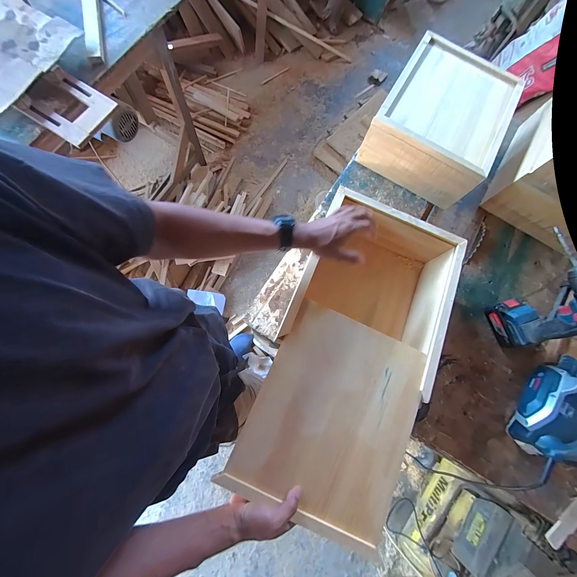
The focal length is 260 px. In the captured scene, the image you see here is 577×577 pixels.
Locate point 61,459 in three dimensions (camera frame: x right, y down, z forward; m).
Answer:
(-0.174, 0.131, 0.197)

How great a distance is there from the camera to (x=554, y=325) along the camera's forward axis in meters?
0.55

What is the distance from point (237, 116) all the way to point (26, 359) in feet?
6.25

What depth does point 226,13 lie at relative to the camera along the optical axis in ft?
5.24

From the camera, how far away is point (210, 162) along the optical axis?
162.4 centimetres

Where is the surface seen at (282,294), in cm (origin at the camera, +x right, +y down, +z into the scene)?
(-1.4, 1.6, 65.3)

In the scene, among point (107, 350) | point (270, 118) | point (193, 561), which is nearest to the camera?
point (107, 350)

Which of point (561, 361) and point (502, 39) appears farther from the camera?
point (502, 39)

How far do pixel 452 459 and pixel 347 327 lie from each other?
437 millimetres

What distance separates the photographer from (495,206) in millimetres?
732

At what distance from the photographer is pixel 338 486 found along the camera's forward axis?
1.409 ft

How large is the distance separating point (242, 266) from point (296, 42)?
1596 millimetres

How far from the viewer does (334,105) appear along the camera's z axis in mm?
1761

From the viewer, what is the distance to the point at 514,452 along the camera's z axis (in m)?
0.61

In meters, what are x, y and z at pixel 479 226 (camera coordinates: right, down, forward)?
(0.547, -0.177, 0.738)

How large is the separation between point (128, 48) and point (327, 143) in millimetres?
1111

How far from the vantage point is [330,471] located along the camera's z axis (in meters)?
0.43

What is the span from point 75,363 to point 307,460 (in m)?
0.39

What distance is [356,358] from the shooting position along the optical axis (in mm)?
489

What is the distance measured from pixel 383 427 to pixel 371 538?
170 millimetres

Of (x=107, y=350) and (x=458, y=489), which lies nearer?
(x=107, y=350)

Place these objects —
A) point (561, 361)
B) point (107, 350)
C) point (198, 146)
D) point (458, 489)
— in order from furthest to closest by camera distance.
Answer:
point (198, 146), point (458, 489), point (561, 361), point (107, 350)

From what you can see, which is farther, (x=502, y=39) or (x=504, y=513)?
(x=502, y=39)
